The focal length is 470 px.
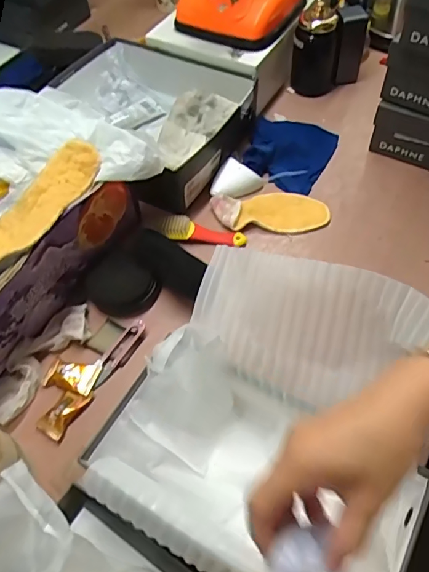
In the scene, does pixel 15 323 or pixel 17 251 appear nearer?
pixel 17 251

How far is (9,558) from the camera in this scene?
44.8 cm

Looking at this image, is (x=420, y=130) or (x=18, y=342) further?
(x=420, y=130)

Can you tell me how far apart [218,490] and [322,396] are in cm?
14.0

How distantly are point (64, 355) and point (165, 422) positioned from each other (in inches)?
7.69

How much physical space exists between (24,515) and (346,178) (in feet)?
2.002

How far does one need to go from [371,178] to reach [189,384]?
0.456m

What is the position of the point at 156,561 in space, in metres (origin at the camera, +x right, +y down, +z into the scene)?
(-0.058, 0.276, 0.489)

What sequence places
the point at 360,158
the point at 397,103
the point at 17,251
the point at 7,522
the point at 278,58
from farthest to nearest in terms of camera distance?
the point at 278,58 → the point at 360,158 → the point at 397,103 → the point at 17,251 → the point at 7,522

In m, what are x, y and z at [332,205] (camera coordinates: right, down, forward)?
(0.182, -0.124, 0.709)

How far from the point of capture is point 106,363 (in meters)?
0.597

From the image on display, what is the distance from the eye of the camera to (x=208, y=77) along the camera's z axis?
807 mm

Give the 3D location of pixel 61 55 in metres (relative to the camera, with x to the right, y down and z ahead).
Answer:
(-0.281, -0.424, 0.841)

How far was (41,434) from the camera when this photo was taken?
0.561 m

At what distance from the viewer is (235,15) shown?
0.743 m

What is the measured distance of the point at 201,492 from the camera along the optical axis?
18.77 inches

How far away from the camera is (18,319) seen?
571mm

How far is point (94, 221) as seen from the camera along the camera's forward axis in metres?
0.613

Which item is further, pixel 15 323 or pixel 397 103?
pixel 397 103

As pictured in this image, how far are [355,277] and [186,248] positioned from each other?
0.289 metres

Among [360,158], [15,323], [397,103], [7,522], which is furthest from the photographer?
[360,158]

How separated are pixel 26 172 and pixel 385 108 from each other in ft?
1.742

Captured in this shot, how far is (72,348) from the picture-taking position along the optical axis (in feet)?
2.012
